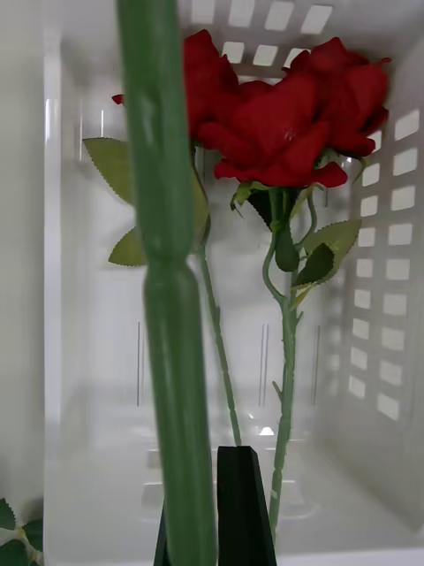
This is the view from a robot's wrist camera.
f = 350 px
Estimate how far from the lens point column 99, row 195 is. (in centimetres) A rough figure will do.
29 cm
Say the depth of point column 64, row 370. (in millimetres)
269 mm
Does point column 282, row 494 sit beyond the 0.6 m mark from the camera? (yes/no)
no
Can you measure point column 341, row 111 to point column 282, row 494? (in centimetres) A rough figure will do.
27 cm
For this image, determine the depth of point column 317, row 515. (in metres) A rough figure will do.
0.23 m
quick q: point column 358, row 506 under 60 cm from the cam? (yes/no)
yes
